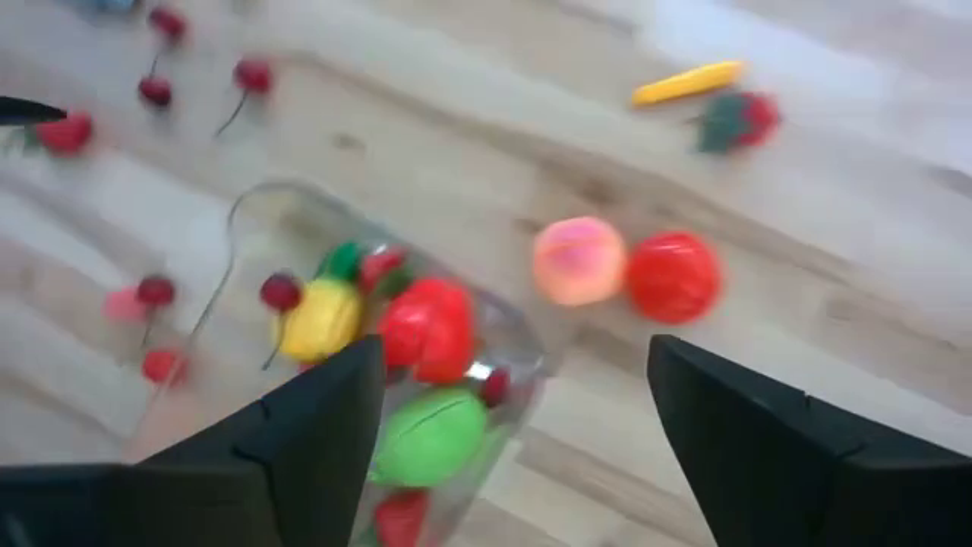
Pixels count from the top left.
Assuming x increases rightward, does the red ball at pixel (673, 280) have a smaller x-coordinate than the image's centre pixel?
No.
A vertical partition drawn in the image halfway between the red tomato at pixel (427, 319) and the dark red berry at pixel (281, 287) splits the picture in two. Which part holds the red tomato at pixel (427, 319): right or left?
Right.
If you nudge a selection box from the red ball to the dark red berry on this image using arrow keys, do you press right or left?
Left.
